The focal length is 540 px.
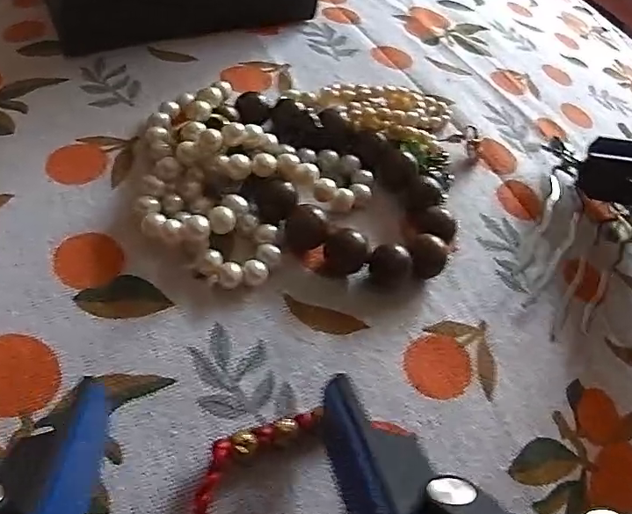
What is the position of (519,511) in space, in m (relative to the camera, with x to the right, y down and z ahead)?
(0.059, 0.068, 0.130)

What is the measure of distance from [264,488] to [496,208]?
0.442 feet

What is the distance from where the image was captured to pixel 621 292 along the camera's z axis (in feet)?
0.622

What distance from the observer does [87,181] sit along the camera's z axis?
0.543 ft

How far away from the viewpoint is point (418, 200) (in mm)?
182

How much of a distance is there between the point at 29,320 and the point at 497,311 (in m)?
0.143

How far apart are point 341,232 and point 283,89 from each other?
0.284ft

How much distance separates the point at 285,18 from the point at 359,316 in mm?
163

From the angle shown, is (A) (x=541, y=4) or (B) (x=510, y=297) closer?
(B) (x=510, y=297)

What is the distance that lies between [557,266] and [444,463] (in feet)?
0.305

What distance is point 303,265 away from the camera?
0.164 m

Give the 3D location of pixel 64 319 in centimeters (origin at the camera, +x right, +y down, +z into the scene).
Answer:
(-6.8, 1.7, 13.5)

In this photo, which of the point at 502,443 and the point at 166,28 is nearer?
the point at 502,443

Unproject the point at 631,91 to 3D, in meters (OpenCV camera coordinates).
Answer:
(0.220, -0.109, 0.311)

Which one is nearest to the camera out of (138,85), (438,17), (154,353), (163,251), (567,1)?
(154,353)

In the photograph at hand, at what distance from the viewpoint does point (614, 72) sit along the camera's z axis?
32.3 cm

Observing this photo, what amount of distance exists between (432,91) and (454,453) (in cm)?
16.6

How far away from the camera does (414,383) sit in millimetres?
147

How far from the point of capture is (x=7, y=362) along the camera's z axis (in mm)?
123

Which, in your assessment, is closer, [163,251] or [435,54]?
[163,251]

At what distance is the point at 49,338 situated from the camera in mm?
130

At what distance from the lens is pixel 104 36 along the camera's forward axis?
206 mm

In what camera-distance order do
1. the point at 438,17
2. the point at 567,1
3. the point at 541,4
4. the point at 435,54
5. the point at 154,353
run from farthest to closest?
the point at 567,1 > the point at 541,4 > the point at 438,17 > the point at 435,54 > the point at 154,353
